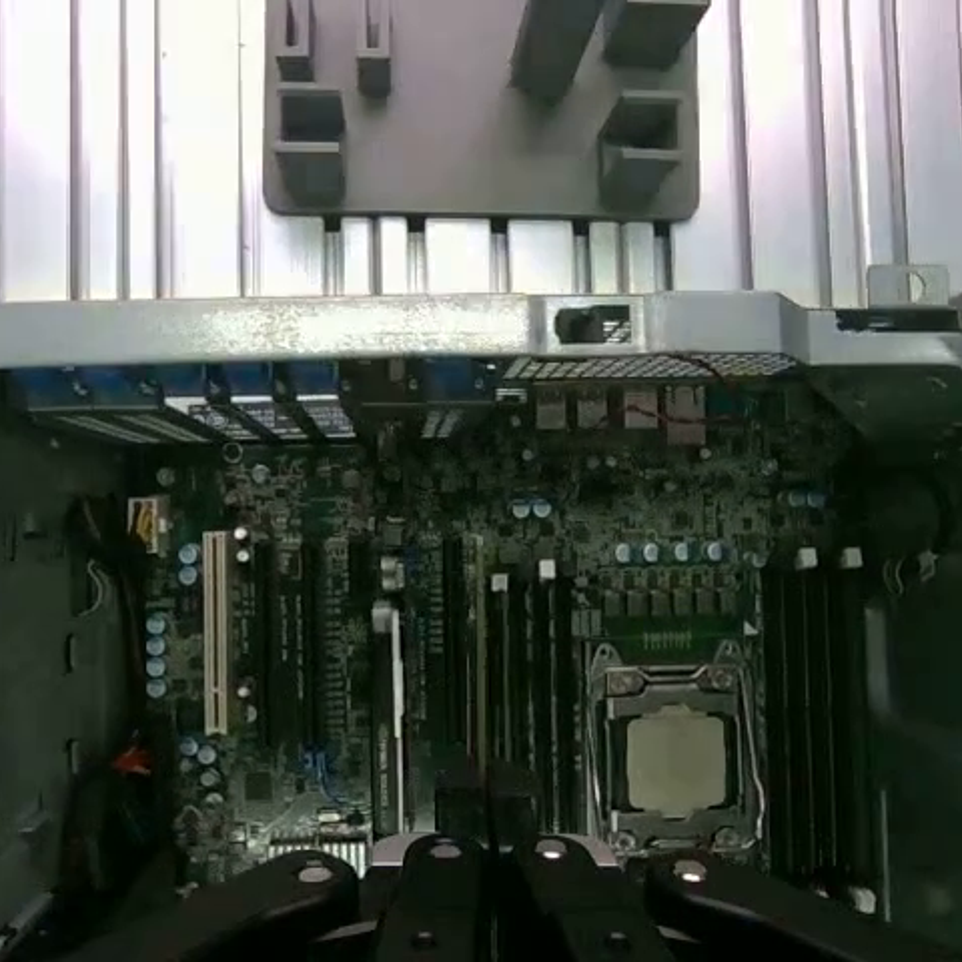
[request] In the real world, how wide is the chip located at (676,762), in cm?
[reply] about 4.4 centimeters
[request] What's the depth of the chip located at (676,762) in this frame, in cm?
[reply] about 34.5 centimeters
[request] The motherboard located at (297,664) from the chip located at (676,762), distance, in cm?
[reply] about 17.1 centimeters
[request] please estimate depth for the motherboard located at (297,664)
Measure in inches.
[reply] about 13.7 inches
